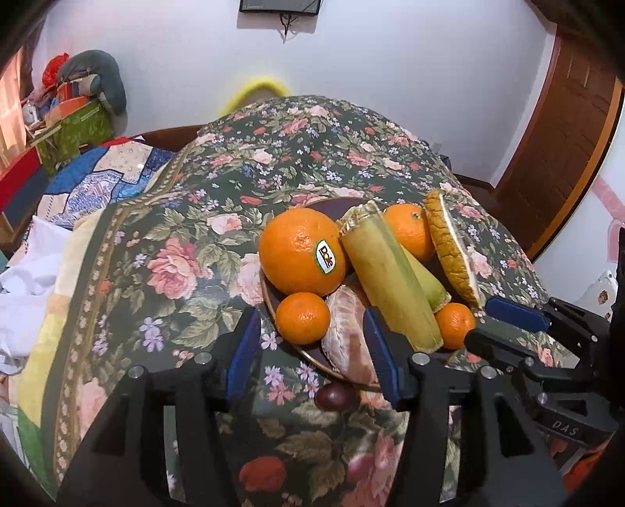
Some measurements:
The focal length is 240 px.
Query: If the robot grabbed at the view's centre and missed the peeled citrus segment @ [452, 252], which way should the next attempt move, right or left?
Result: right
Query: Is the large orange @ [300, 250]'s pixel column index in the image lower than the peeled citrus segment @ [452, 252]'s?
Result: yes
